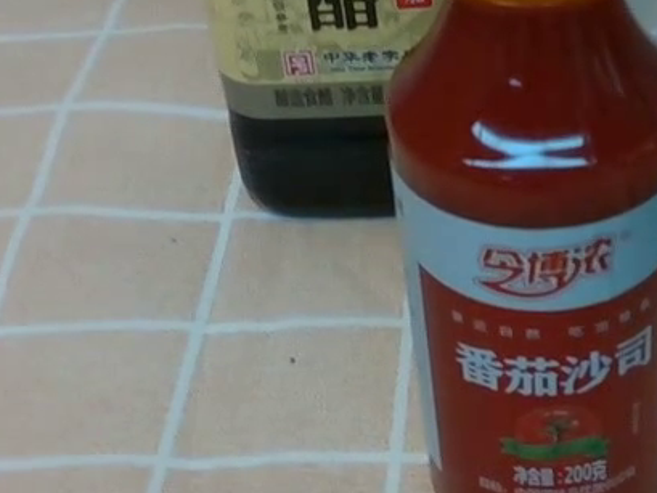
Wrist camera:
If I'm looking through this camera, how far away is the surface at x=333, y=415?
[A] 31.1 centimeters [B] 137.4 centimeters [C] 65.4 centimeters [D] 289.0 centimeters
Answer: A
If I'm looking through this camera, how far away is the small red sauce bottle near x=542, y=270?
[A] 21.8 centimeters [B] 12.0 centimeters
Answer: A
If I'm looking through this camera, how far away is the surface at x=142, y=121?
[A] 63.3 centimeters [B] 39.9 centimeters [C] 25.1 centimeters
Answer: B
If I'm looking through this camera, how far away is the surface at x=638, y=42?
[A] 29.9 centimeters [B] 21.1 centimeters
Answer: B
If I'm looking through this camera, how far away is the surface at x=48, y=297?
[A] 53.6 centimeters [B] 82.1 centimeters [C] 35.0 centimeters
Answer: C
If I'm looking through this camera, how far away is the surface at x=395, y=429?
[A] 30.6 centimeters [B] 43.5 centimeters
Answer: A
